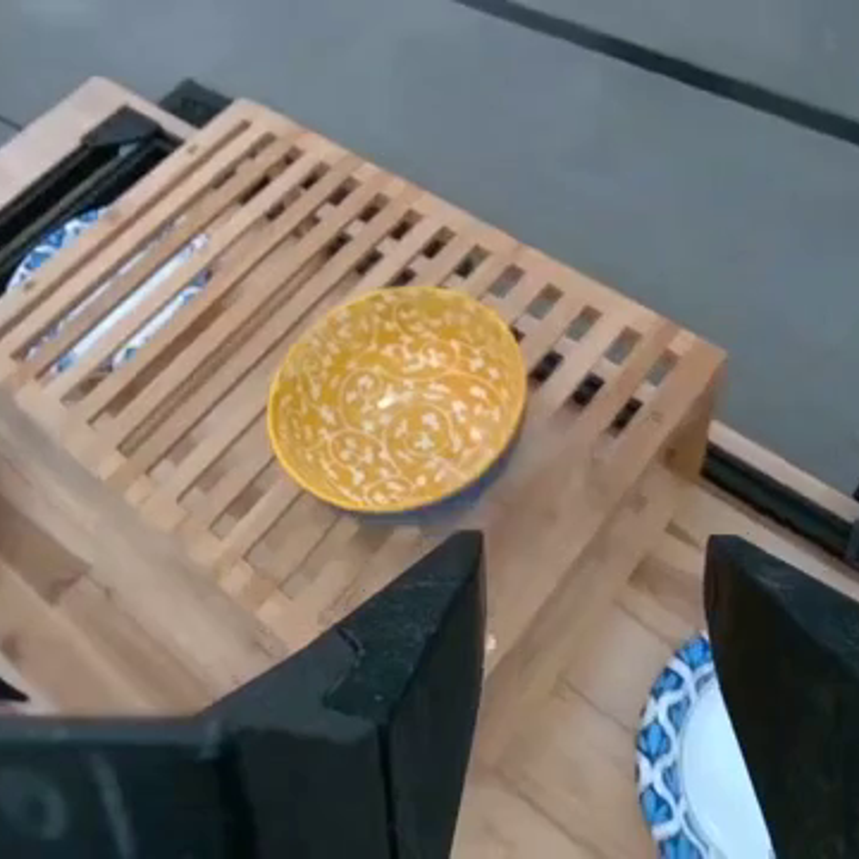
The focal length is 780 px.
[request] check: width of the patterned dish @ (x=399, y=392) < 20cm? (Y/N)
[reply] Y
